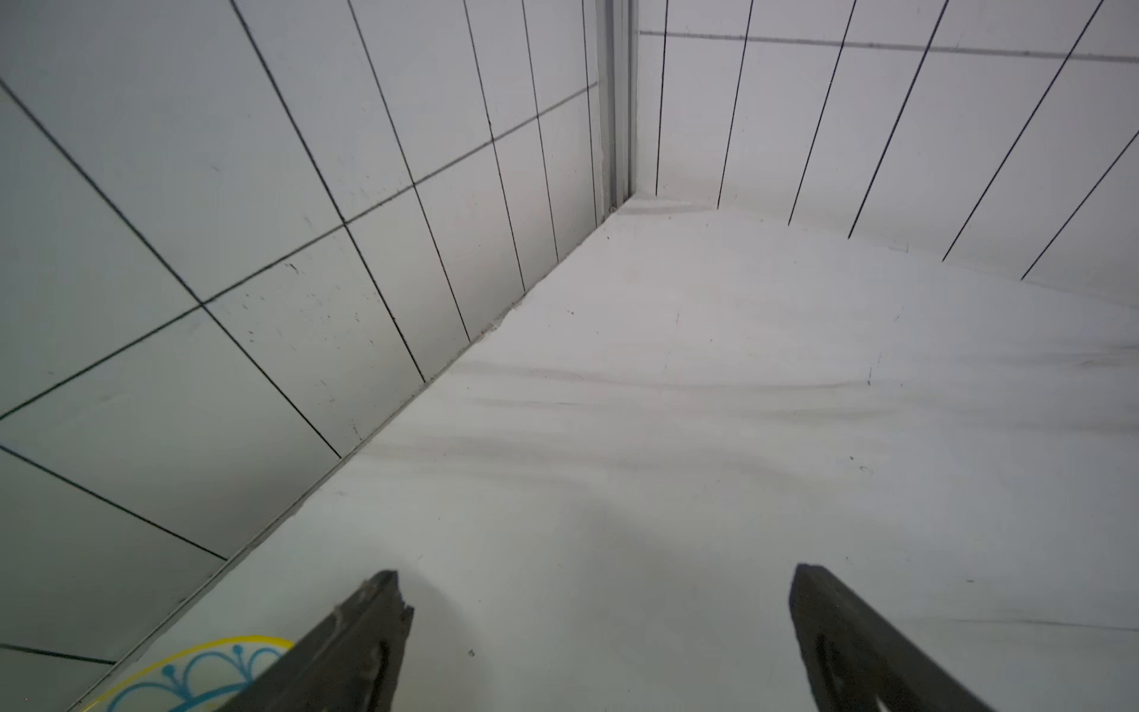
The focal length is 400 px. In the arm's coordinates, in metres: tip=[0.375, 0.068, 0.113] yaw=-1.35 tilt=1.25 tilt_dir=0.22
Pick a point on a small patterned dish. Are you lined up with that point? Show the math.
Small patterned dish: at (196, 680)
Going straight down, the gripper lands at: (589, 666)
Error right in the image ≈ -0.167 m
Error up in the image ≈ -0.003 m
Image right, in the arm's axes = (cos(yaw), sin(yaw)) = (cos(-1.35), sin(-1.35)) = (0.219, -0.976)
Image up, in the arm's axes = (-sin(yaw), cos(yaw)) = (0.976, 0.219)
Move = error right × image right + error up × image up = -0.167 × (0.219, -0.976) + (-0.003) × (0.976, 0.219) = (-0.040, 0.162) m
Target = tip + move = (0.375, 0.068) + (-0.040, 0.162) = (0.335, 0.230) m
Length of the move = √((-0.040)² + 0.162²) = 0.167 m
Lined up (within 0.02 m)? 0.167 ≥ 0.02, so no
